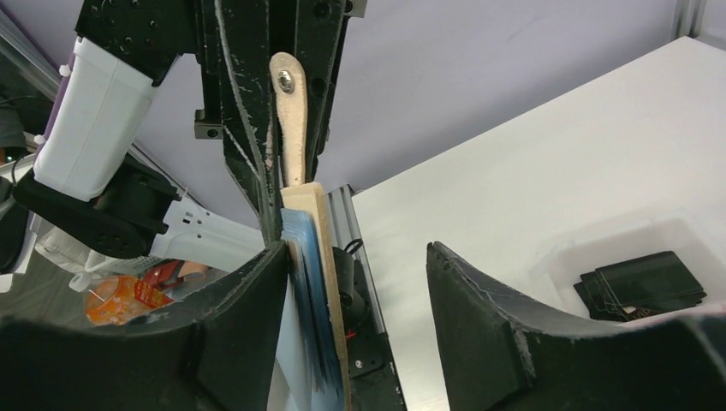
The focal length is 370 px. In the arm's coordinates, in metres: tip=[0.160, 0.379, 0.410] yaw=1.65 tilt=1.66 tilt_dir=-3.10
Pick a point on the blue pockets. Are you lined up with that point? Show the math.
Blue pockets: at (304, 274)
Spot straight below the gripper: below the image
Gap right in the image ≈ -0.017 m
Gap up in the image ≈ -0.015 m (measured parallel to the ground, though from here the point appears above the landing spot)
Image right, in the arm's axes = (cos(yaw), sin(yaw)) = (cos(1.65), sin(1.65)) = (-0.079, 0.997)
Image up, in the arm's axes = (-sin(yaw), cos(yaw)) = (-0.997, -0.079)
Move = gap right · image right + gap up · image up = -0.017 · (-0.079, 0.997) + (-0.015) · (-0.997, -0.079) = (0.016, -0.016) m
Goal = tip + move = (0.160, 0.379) + (0.016, -0.016) = (0.176, 0.363) m
Length of the move = √(0.016² + (-0.016)²) = 0.023 m
Lined up (within 0.02 m)? 0.023 ≥ 0.02, so no
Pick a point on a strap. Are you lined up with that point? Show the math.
Strap: at (289, 120)
Spot straight below the gripper: below the image
Gap right in the image ≈ -0.017 m
Gap up in the image ≈ 0.052 m
Image right, in the arm's axes = (cos(yaw), sin(yaw)) = (cos(1.65), sin(1.65)) = (-0.079, 0.997)
Image up, in the arm's axes = (-sin(yaw), cos(yaw)) = (-0.997, -0.079)
Move = gap right · image right + gap up · image up = -0.017 · (-0.079, 0.997) + 0.052 · (-0.997, -0.079) = (-0.051, -0.021) m
Goal = tip + move = (0.160, 0.379) + (-0.051, -0.021) = (0.109, 0.358) m
Length of the move = √((-0.051)² + (-0.021)²) = 0.055 m
Lined up (within 0.02 m)? 0.055 ≥ 0.02, so no
